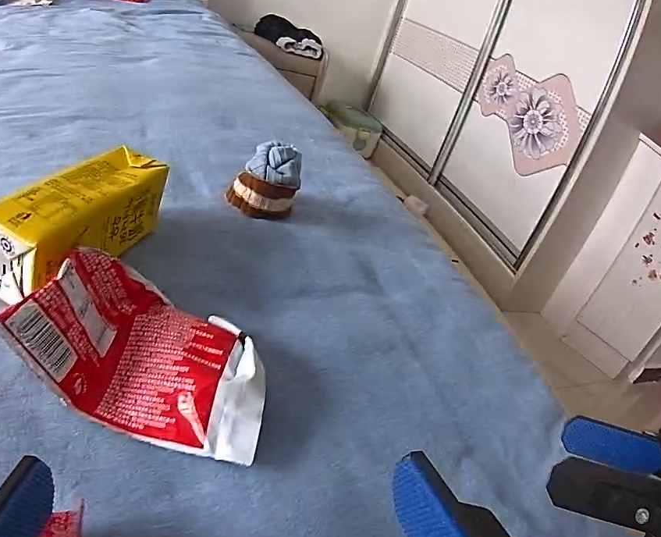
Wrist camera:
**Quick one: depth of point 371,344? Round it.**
about 28 cm

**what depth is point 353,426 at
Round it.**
about 22 cm

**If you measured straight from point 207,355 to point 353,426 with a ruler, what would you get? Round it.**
about 8 cm

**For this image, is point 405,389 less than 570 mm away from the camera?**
yes

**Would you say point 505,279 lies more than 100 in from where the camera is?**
no

